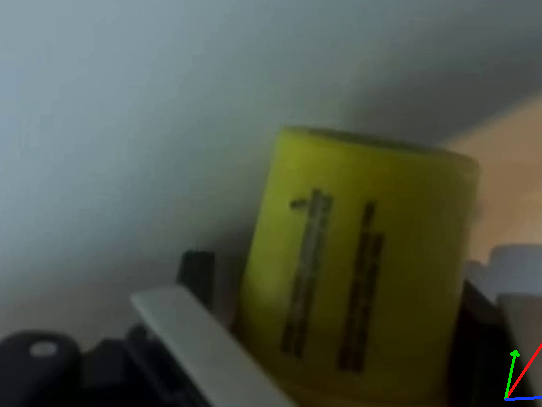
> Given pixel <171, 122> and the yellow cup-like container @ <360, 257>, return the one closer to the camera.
yellow cup-like container @ <360, 257>
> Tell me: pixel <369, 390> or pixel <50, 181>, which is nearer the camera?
pixel <369, 390>
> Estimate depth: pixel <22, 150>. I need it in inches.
6.0
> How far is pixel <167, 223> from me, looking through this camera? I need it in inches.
6.5
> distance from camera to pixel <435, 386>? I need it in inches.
5.4
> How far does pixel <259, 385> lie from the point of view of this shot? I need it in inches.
4.0
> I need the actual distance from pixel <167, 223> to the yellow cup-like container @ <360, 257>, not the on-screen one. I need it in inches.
2.0
